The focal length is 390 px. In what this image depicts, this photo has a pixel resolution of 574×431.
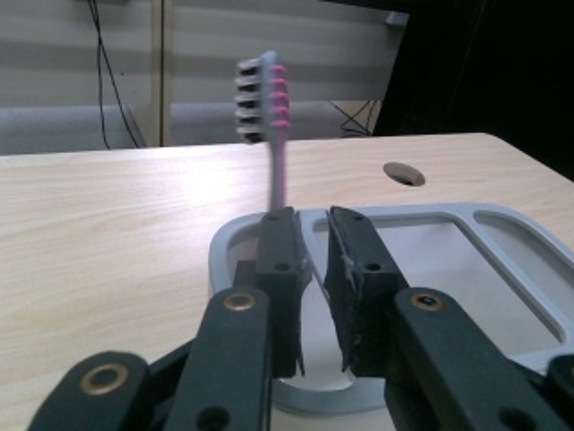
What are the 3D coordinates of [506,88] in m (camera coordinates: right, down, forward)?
(0.717, -0.414, 1.288)

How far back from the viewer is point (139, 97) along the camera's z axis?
136.8 centimetres

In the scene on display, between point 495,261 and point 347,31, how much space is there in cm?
164.7

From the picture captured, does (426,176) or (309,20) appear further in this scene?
(309,20)

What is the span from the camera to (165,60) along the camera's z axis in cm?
132.0

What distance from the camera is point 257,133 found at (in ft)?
0.48

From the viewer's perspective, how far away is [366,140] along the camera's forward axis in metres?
0.50

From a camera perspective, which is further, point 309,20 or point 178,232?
point 309,20

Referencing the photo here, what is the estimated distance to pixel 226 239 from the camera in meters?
0.13

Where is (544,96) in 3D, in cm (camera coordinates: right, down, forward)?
(78.1, -36.2, 119.9)

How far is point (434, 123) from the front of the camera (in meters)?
1.49

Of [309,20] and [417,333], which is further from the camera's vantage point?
[309,20]

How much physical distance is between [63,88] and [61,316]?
126.0 cm

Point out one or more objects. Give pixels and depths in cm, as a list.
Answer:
- toothbrush (275, 135): 14.3 cm

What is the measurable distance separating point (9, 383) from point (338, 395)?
0.18 m

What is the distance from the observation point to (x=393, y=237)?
17.6cm

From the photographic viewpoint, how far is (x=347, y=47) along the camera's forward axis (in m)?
1.65

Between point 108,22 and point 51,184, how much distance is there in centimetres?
109.1
